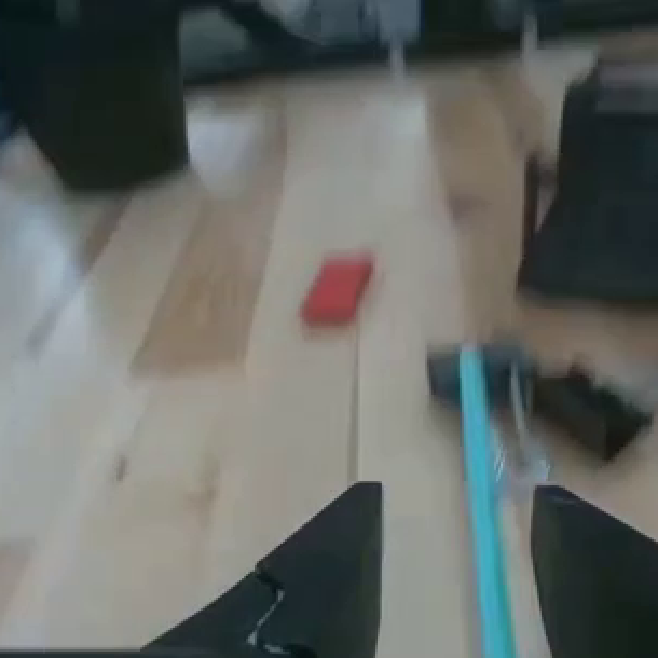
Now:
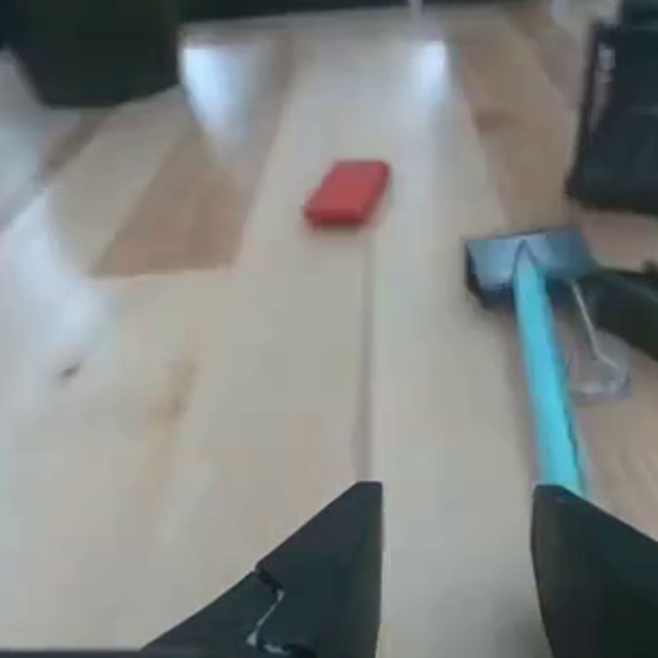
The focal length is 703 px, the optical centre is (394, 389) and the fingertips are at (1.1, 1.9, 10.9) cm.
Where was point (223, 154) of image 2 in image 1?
[229, 242]
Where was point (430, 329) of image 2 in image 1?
[403, 427]
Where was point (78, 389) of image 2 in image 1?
[129, 485]
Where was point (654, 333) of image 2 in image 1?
[577, 420]
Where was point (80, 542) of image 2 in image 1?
[145, 616]
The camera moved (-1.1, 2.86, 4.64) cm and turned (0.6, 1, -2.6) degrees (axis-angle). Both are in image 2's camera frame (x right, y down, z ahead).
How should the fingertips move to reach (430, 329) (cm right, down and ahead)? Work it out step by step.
Match in image 1: (403, 427)
Lens distortion: small
Without the rotation = (403, 427) rotated by (-0.6, -1, 2.6) degrees = (389, 434)
Disparity in y = 434 - 329 = 105 px
Pixels from centre = 434 - 389 = 45 px
Depth = (focal length * move down - pixels from centre * move ahead) / disparity = (703 * 2.86 - 45 * 4.64) / 105 = (2010.58 - 208.8) / 105 = 1801.78 / 105 = 17.2 cm
Right of the camera = (x - centre x) * depth / focal length = (430 - 394) * 17.2 / 703 = 0.9 cm
Down from the camera = (y - centre y) * depth / focal length = (329 - 389) * 17.2 / 703 = -1.5 cm
From the fingertips = (right, down, depth) - fingertips = (0.9, -1.5, 17.2) - (1.1, 1.9, 10.9) = (-0.2, -3.4, 6.3) cm
Is that point where the fingertips would close? no
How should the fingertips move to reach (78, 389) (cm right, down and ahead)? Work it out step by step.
Match in image 1: (129, 485)
Lens distortion: small
Without the rotation = (129, 485) rotated by (-0.6, -1, 2.6) degrees = (110, 481)
Disparity in y = 481 - 389 = 92 px
Pixels from centre = 481 - 389 = 92 px
Depth = (focal length * move down - pixels from centre * move ahead) / disparity = (703 * 2.86 - 92 * 4.64) / 92 = (2010.58 - 426.88) / 92 = 1583.7 / 92 = 17.2 cm
Right of the camera = (x - centre x) * depth / focal length = (78 - 394) * 17.2 / 703 = -7.7 cm
Down from the camera = (y - centre y) * depth / focal length = (389 - 389) * 17.2 / 703 = 0.0 cm
From the fingertips = (right, down, depth) - fingertips = (-7.7, 0.0, 17.2) - (1.1, 1.9, 10.9) = (-8.8, -1.9, 6.3) cm
Is that point where the fingertips would close? no
